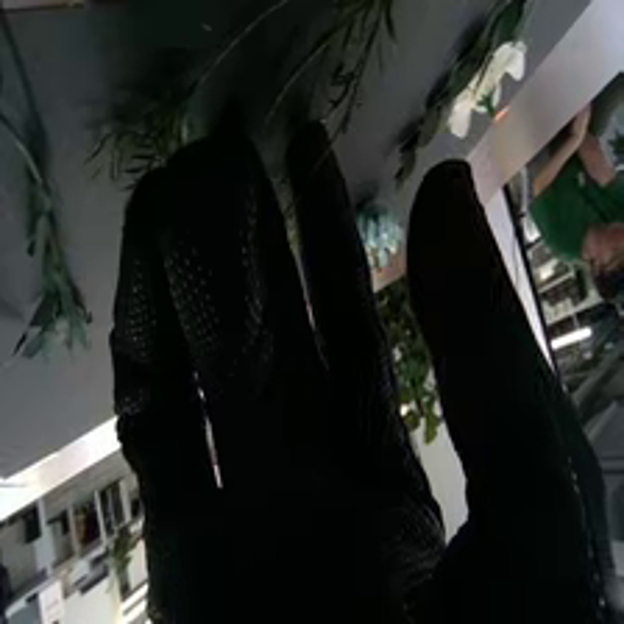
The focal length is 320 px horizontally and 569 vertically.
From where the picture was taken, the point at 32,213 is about 0.105 m away.
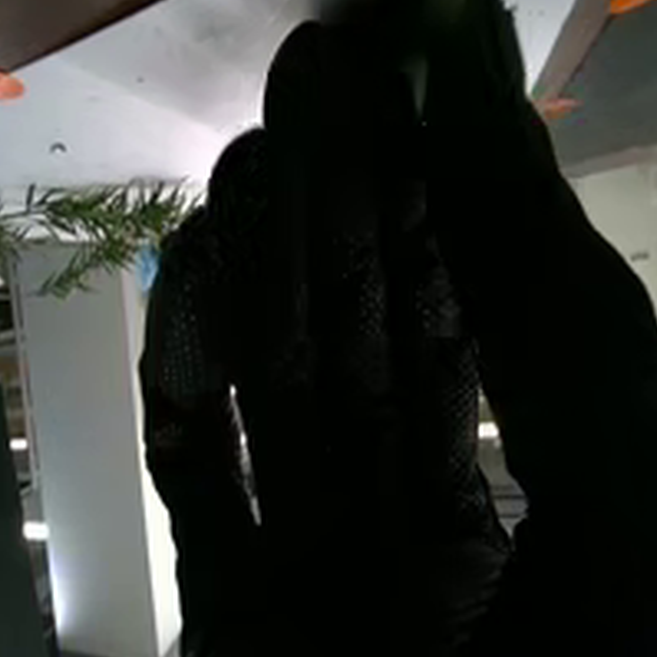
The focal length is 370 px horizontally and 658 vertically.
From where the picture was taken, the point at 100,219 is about 0.189 m away.
